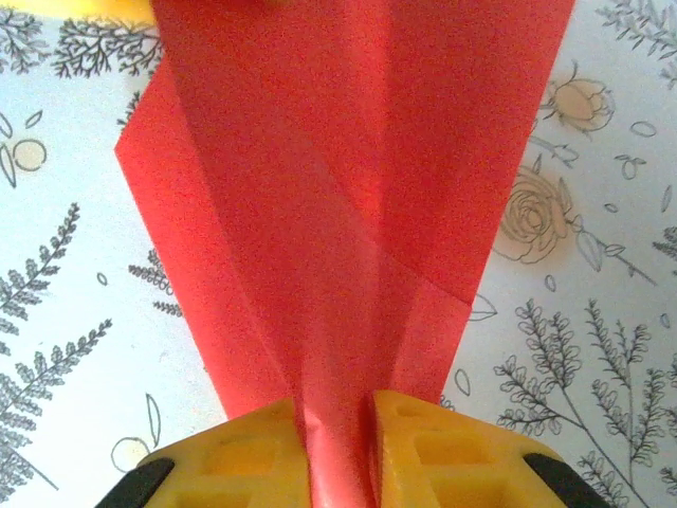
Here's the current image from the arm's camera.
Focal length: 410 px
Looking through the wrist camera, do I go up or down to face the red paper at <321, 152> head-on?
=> Up
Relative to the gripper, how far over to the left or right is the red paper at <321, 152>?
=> Left by 0.6 cm
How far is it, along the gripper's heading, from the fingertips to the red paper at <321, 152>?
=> 3.5 cm
